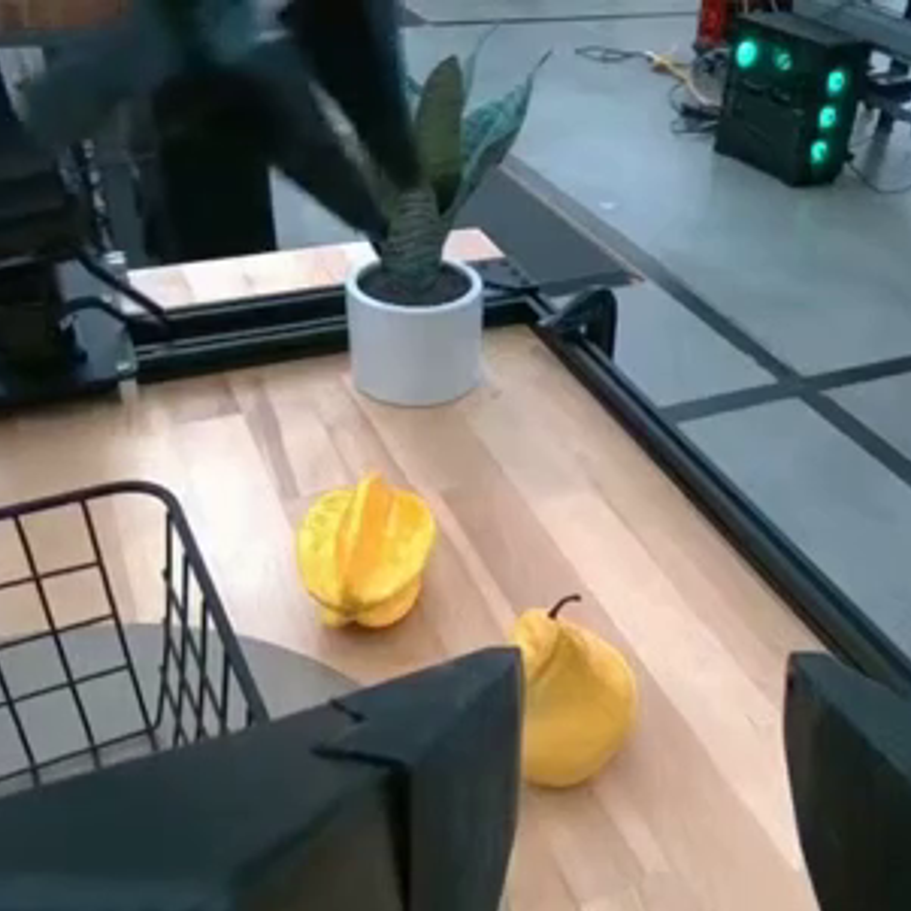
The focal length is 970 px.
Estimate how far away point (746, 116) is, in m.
3.832
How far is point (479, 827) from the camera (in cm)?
8.3
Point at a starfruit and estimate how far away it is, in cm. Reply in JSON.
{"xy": [364, 534], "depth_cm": 50.2}
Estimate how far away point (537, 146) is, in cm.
400.4
